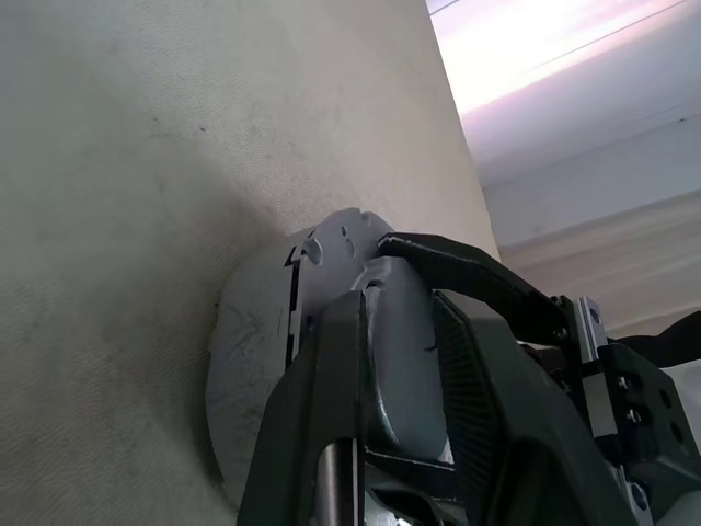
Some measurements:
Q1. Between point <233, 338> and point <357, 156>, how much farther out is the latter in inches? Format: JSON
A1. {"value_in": 5.0}

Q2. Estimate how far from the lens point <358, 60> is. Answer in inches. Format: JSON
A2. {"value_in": 10.6}

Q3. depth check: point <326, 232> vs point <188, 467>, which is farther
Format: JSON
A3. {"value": "point <326, 232>"}

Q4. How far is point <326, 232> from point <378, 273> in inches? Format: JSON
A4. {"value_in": 0.9}

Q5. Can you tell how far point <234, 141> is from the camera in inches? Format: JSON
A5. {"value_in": 5.4}

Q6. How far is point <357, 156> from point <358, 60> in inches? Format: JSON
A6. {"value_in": 3.2}

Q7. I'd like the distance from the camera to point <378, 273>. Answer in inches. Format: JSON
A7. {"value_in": 5.1}

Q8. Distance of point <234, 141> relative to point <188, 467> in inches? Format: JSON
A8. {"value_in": 3.7}

